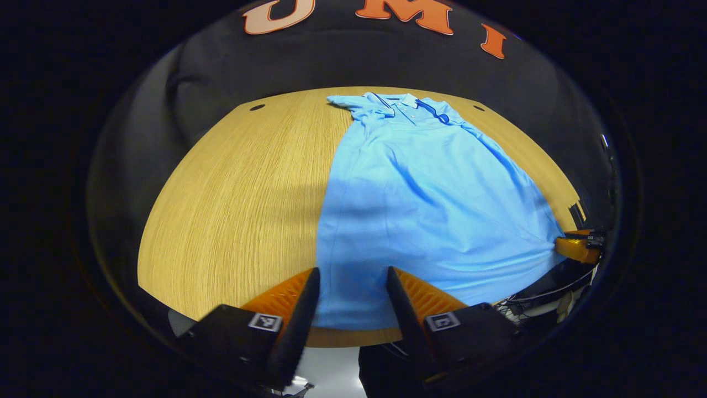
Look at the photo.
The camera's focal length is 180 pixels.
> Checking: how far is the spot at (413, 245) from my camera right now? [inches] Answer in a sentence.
It's about 6.3 in away.
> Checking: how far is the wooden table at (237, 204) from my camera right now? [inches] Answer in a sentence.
It's about 7.8 in away.
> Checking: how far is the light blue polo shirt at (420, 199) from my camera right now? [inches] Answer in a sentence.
It's about 7.6 in away.
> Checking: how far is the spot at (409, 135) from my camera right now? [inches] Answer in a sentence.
It's about 11.2 in away.
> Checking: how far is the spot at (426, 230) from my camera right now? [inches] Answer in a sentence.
It's about 6.7 in away.
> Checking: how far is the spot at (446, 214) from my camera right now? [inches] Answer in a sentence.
It's about 7.0 in away.
